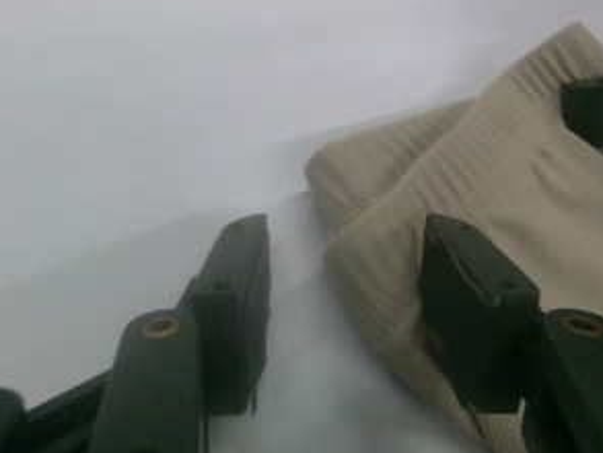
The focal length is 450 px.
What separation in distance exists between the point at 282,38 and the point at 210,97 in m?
0.038

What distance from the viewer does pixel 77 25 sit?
0.130 m

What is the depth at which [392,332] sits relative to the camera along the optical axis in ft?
0.299

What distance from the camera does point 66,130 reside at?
0.375ft

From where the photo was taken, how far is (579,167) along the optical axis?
0.148 m

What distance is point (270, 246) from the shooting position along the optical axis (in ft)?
0.378

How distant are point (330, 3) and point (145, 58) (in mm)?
75

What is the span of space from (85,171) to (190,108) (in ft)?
0.113

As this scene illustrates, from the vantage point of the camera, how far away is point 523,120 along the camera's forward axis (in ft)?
0.487

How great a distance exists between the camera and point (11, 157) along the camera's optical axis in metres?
0.107

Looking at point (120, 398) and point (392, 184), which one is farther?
point (392, 184)

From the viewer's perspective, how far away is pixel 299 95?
5.55 inches

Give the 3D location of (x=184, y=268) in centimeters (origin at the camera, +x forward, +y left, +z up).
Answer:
(10.7, 2.8, -1.0)

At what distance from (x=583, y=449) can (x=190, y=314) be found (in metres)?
0.055

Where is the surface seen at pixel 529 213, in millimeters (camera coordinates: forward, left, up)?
(127, -65, 4)

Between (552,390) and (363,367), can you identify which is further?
(363,367)

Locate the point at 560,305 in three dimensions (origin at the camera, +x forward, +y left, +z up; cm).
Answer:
(11.4, -6.7, -2.0)

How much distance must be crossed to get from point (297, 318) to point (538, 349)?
0.057 m

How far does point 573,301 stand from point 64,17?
6.40 inches

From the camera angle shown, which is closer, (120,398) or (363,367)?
(120,398)

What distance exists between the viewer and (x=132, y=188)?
0.368 ft
